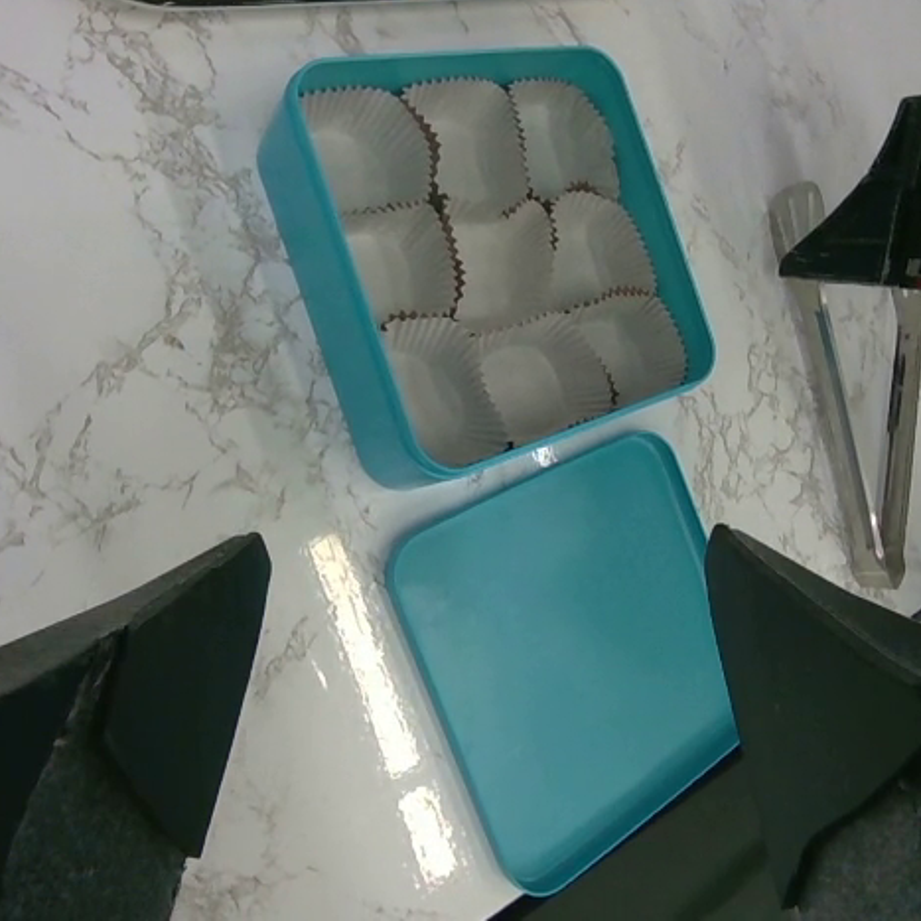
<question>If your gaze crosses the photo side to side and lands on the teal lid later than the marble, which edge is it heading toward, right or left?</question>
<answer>right</answer>
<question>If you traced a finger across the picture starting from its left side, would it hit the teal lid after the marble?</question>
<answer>yes</answer>
